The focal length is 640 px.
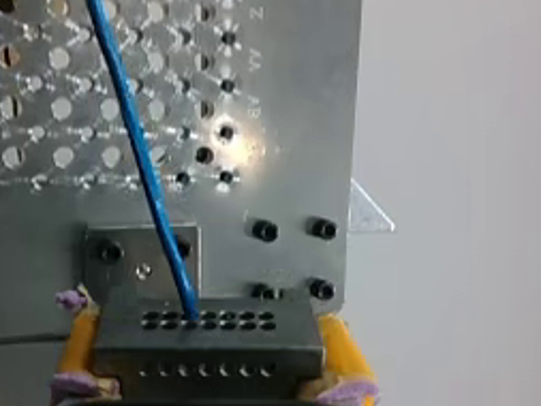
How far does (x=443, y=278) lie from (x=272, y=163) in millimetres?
134

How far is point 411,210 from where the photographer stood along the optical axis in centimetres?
35.2

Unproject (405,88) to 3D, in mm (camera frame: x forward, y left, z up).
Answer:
(338, -67, 57)

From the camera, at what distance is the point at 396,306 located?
363 mm

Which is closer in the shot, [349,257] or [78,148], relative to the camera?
[78,148]

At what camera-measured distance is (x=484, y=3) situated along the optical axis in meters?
0.341

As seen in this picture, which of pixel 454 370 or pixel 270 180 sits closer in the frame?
pixel 270 180

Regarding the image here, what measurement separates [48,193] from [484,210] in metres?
0.234

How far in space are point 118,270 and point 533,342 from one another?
0.262m

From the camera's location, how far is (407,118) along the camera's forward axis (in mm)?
341

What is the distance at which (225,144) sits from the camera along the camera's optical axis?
0.285 meters

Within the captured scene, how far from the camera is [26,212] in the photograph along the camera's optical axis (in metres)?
0.259

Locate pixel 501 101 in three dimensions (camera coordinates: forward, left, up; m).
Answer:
(0.358, -0.120, 0.053)

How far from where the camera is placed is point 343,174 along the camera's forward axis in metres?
0.307

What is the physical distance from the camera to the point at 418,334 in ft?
1.220

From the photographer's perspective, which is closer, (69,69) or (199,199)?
(69,69)

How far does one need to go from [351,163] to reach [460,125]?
7.8cm

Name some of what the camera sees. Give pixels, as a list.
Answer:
- connector (206, 332)
- blue cable (135, 144)
